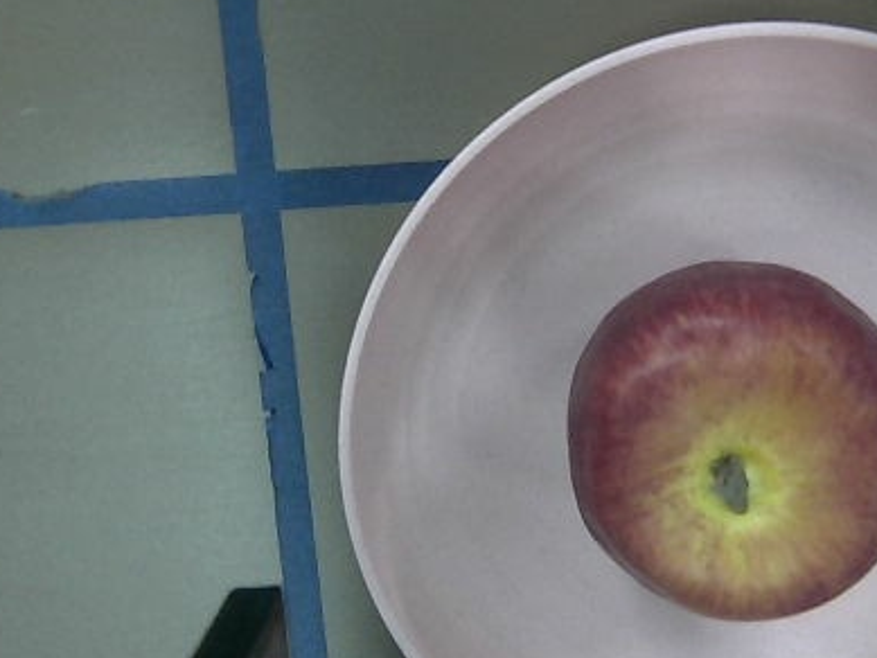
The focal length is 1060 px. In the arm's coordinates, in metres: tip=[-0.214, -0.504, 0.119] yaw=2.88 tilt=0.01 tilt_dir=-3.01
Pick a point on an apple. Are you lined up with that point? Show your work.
Apple: pixel (745, 418)
Going straight down, the gripper lands at: (587, 491)
Gap right in the image: about 0.030 m
Gap up in the image: about 0.016 m
Image right, in the arm's axes = (cos(yaw), sin(yaw)) = (cos(2.88), sin(2.88)) = (-0.966, 0.259)
Image up, in the arm's axes = (-sin(yaw), cos(yaw)) = (-0.259, -0.966)
Move = gap right * image right + gap up * image up = 0.030 * (-0.966, 0.259) + 0.016 * (-0.259, -0.966) = (-0.033, -0.008) m
New position = tip + move = (-0.214, -0.504) + (-0.033, -0.008) = (-0.247, -0.512) m
Length of the move = sqrt((-0.033)^2 + (-0.008)^2) = 0.034 m
Lined up (within 0.02 m)? 0.034 >= 0.02, so no
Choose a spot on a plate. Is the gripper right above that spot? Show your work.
Plate: pixel (846, 156)
Going straight down, the gripper lands at: (587, 491)
Gap right in the image: about 0.064 m
Gap up in the image: about 0.065 m
Image right, in the arm's axes = (cos(yaw), sin(yaw)) = (cos(2.88), sin(2.88)) = (-0.966, 0.259)
Image up, in the arm's axes = (-sin(yaw), cos(yaw)) = (-0.259, -0.966)
Move = gap right * image right + gap up * image up = 0.064 * (-0.966, 0.259) + 0.065 * (-0.259, -0.966) = (-0.079, -0.046) m
New position = tip + move = (-0.214, -0.504) + (-0.079, -0.046) = (-0.293, -0.550) m
Length of the move = sqrt((-0.079)^2 + (-0.046)^2) = 0.091 m
Lined up (within 0.02 m)? 0.091 >= 0.02, so no
